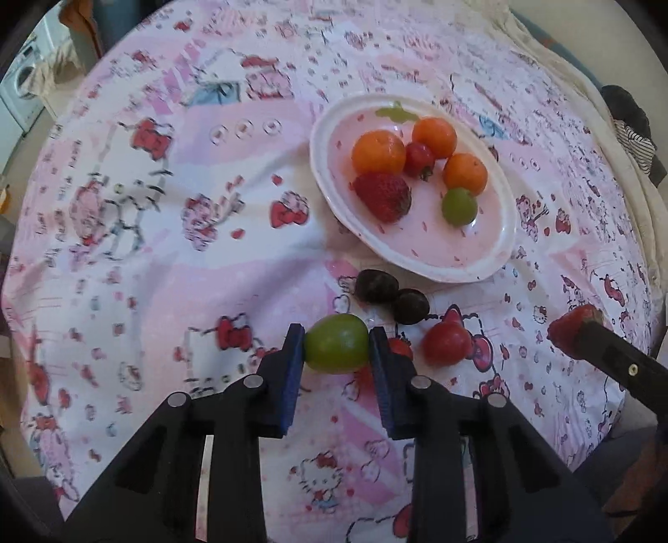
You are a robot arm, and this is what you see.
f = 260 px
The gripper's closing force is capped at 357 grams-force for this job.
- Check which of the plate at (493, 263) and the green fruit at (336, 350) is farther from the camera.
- the plate
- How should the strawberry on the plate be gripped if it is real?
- Gently, so it isn't crushed.
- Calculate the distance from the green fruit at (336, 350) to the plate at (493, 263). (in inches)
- 5.7 in
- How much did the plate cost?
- Can't tell from the photo.
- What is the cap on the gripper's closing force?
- 357 grams-force
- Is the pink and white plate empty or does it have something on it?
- The plate has several pieces of fruit on it.
